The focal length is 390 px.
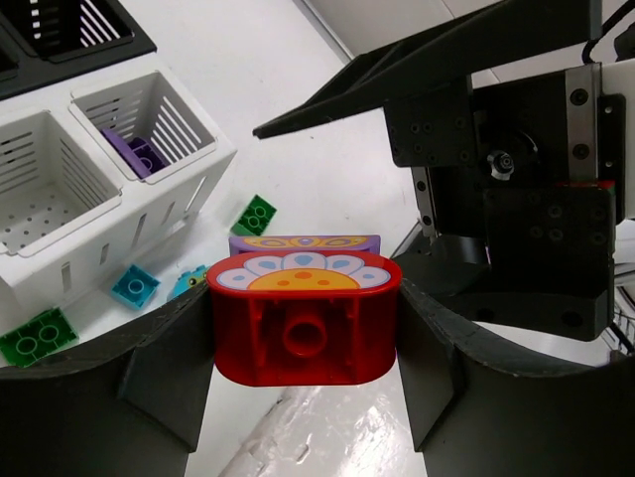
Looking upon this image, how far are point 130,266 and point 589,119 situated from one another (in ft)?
1.175

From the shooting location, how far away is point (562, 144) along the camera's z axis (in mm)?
155

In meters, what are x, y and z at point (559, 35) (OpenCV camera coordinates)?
(0.076, -0.066, 0.122)

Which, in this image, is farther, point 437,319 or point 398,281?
point 398,281

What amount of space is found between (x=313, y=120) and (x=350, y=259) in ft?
0.192

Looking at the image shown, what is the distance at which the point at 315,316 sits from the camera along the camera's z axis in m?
0.112

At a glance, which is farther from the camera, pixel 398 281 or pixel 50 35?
pixel 50 35

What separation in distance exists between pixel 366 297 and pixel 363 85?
3.27 inches

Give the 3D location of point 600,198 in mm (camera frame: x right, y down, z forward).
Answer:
(106, -17, 145)

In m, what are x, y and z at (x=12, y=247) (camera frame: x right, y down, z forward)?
(-0.252, 0.003, 0.314)

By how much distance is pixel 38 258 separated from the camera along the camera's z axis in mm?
232

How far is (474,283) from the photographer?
174 mm

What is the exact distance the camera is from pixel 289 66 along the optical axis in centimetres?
58.6

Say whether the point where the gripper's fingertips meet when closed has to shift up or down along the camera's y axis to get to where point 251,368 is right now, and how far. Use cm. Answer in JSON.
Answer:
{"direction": "down", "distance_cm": 2.0}

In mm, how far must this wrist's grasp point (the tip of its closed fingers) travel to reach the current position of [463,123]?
102

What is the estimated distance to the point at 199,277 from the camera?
1.240 ft

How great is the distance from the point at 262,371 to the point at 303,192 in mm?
419

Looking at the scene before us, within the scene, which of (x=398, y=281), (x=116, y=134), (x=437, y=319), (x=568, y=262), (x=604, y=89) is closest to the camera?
(x=437, y=319)

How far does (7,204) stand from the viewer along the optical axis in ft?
1.056

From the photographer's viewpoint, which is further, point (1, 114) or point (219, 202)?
point (219, 202)

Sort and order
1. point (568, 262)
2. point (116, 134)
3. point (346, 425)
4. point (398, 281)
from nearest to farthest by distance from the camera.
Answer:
point (398, 281)
point (568, 262)
point (116, 134)
point (346, 425)

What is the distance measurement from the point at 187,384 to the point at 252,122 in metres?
0.484

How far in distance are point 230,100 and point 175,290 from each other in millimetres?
273

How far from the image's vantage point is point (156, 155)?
1.176ft

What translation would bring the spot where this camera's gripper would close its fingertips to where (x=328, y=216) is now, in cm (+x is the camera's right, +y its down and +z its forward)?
(1.8, -5.4, 38.2)

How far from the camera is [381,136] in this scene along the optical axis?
2.122ft

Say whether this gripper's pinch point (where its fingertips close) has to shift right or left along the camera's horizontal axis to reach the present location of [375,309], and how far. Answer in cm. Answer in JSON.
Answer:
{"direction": "right", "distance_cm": 2.1}
